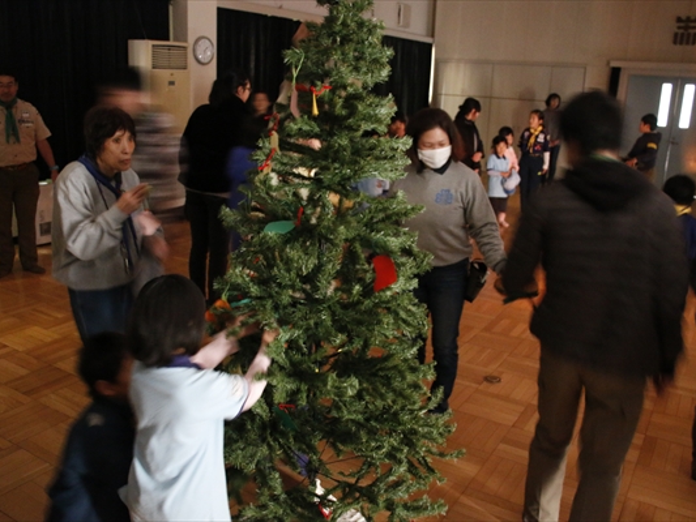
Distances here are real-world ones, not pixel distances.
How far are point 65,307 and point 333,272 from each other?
338 cm

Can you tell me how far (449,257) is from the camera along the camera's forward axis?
2649mm

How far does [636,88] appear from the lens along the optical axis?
10523mm

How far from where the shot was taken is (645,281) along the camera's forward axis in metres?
1.79

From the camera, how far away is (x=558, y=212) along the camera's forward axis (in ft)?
6.09

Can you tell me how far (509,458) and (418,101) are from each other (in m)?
10.1

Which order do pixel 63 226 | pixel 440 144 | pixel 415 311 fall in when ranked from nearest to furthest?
pixel 415 311, pixel 63 226, pixel 440 144

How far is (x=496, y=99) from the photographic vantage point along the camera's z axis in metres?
11.7

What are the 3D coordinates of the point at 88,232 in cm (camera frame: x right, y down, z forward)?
(-84, -9, 214)

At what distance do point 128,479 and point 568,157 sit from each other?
1.44 meters

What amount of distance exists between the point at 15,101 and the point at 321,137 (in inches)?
168

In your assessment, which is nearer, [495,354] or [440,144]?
[440,144]

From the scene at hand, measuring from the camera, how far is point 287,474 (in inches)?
96.7

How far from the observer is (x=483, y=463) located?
111 inches

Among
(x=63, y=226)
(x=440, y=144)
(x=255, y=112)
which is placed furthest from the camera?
(x=255, y=112)

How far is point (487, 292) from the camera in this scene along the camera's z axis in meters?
5.18

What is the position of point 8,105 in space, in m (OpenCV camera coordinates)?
(-2.56, -1.18, 4.98)

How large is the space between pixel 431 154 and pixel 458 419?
1.33 metres

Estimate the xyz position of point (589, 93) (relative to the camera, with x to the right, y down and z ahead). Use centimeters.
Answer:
(68, -47, 185)

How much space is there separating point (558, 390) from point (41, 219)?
205 inches

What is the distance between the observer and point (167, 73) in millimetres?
6749

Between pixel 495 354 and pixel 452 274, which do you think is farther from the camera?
pixel 495 354

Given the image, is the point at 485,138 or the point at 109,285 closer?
the point at 109,285
